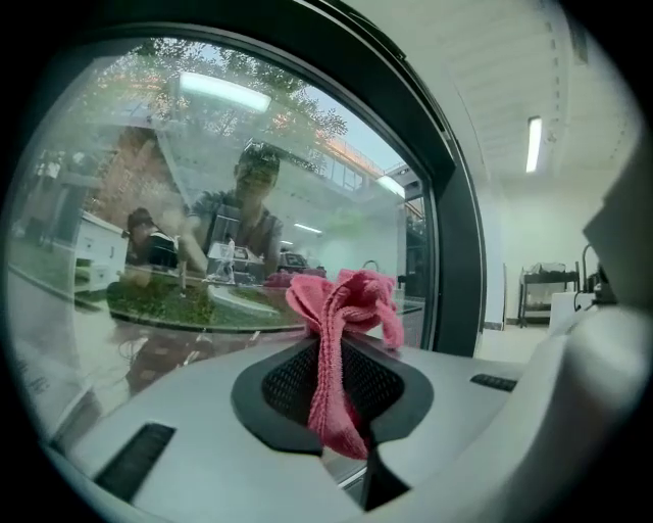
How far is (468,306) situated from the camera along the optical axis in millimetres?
255

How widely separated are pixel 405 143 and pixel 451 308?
38.1 centimetres

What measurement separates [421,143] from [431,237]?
22.1 cm

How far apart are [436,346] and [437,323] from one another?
0.187ft

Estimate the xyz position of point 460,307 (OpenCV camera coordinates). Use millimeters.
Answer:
(291, 108, 268)

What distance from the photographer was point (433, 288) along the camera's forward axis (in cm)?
31.9

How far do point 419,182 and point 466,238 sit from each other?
0.627 feet

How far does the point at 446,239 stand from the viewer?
0.315 meters

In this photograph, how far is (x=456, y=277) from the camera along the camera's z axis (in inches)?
11.30

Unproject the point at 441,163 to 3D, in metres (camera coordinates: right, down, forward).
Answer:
(0.284, -0.240, 0.299)

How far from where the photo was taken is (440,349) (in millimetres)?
279

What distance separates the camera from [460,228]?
290 millimetres

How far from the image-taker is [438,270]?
1.044ft

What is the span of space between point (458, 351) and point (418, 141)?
468 millimetres

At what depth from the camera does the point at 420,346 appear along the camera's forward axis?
0.313m

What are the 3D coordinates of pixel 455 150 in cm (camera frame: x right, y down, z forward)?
(33.8, -28.9, 28.7)

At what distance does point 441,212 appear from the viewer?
32.9cm
